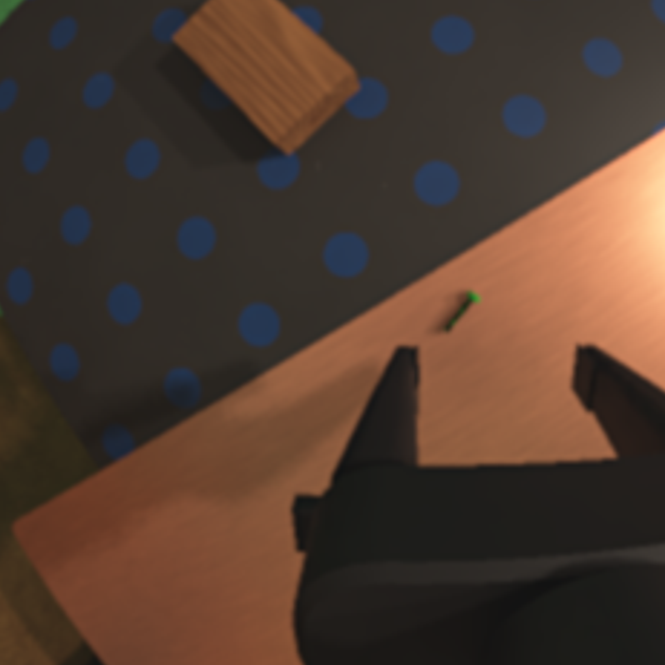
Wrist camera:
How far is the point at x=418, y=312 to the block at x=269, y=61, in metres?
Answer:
0.143 m.
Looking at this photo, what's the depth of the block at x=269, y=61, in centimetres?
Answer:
24.5 cm.
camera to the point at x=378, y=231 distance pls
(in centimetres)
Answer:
27.0 cm.
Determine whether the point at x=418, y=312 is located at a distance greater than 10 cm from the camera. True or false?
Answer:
True.
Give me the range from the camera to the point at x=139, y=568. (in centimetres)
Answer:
31.5 cm.
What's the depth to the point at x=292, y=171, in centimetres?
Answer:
27.5 cm.
